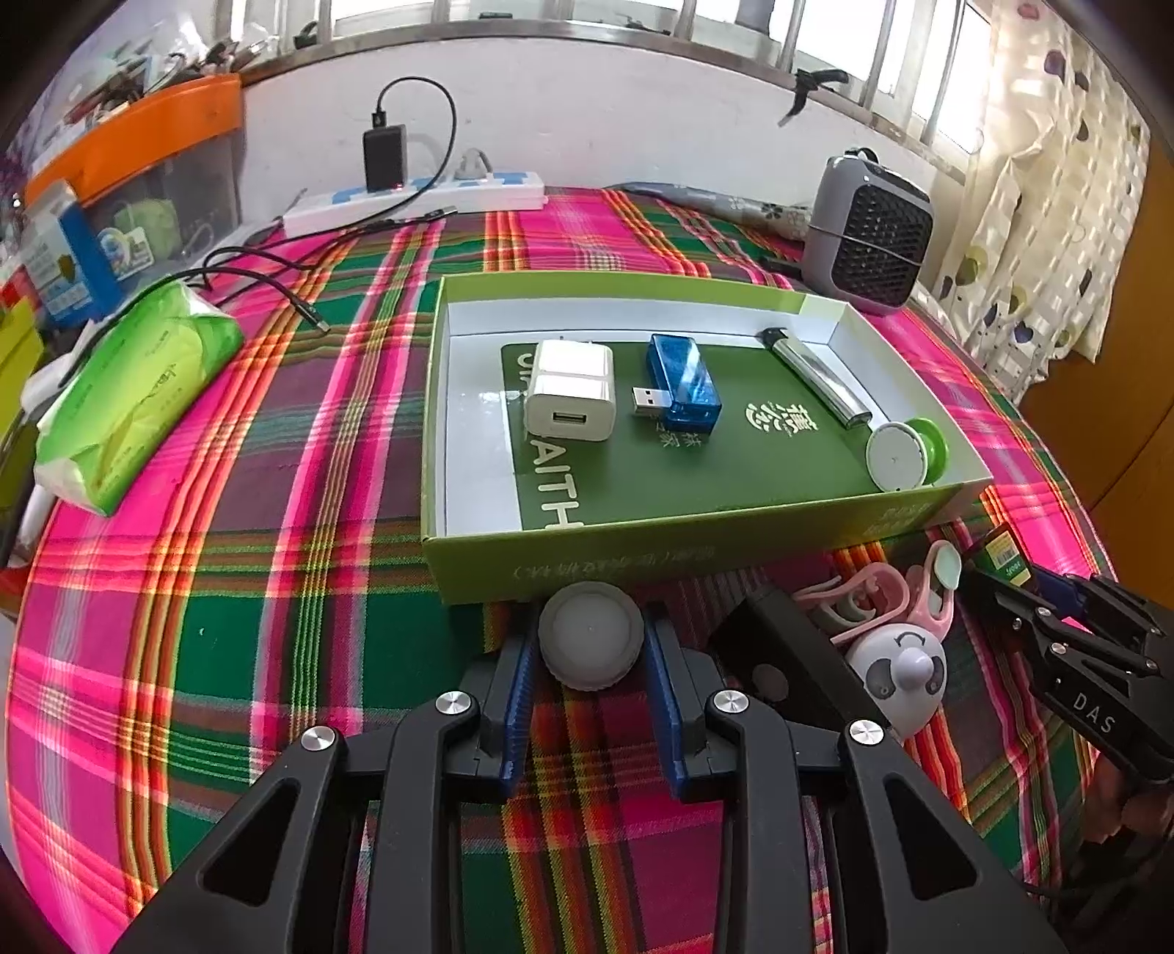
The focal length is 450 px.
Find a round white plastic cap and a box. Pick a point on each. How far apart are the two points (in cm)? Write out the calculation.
Round white plastic cap: at (588, 627), depth ≈ 11.1 cm
Box: at (478, 481), depth ≈ 15.6 cm
Difference in the image plane ≈ 5.4 cm
Depth difference = 15.6 − 11.1 = 4.5 cm
Total distance = √(difference in the image plane² + depth difference²) = √(5.4² + 4.5²) = 7.0 cm
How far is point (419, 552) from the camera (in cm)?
13.9
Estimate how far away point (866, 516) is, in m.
0.14
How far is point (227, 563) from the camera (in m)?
0.12
